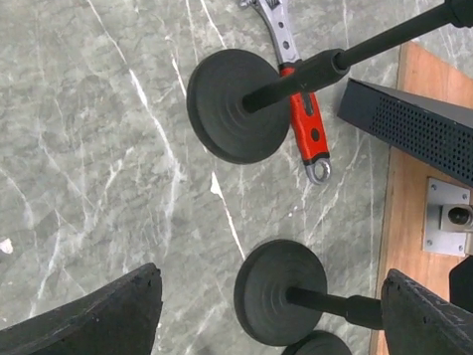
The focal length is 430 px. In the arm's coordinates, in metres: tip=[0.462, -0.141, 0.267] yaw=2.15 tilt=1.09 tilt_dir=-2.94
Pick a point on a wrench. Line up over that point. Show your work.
Wrench: at (270, 3)
Where the gripper would land: (104, 262)
Offset right in the picture ≈ 0.140 m
Offset up in the picture ≈ 0.262 m
Picture right, in the arm's axes = (cos(yaw), sin(yaw)) = (cos(2.15), sin(2.15)) = (-0.547, 0.837)
Picture up, in the arm's axes = (-sin(yaw), cos(yaw)) = (-0.837, -0.547)
Move = offset right × picture right + offset up × picture up = 0.140 × (-0.547, 0.837) + 0.262 × (-0.837, -0.547) = (-0.296, -0.026) m
Goal = tip + move = (0.462, -0.141) + (-0.296, -0.026) = (0.166, -0.167) m
Length of the move = √((-0.296)² + (-0.026)²) = 0.297 m
Lined up before moving (within 0.02 m)? 0.297 ≥ 0.02, so no
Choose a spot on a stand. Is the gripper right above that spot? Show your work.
Stand: at (238, 92)
Where the gripper would land: (104, 262)
Offset right in the picture ≈ 0.106 m
Offset up in the picture ≈ 0.160 m
Picture right, in the arm's axes = (cos(yaw), sin(yaw)) = (cos(2.15), sin(2.15)) = (-0.547, 0.837)
Picture up, in the arm's axes = (-sin(yaw), cos(yaw)) = (-0.837, -0.547)
Move = offset right × picture right + offset up × picture up = 0.106 × (-0.547, 0.837) + 0.160 × (-0.837, -0.547) = (-0.192, 0.001) m
Goal = tip + move = (0.462, -0.141) + (-0.192, 0.001) = (0.270, -0.140) m
Length of the move = √((-0.192)² + 0.001²) = 0.192 m
Lined up (within 0.02 m)? 0.192 ≥ 0.02, so no
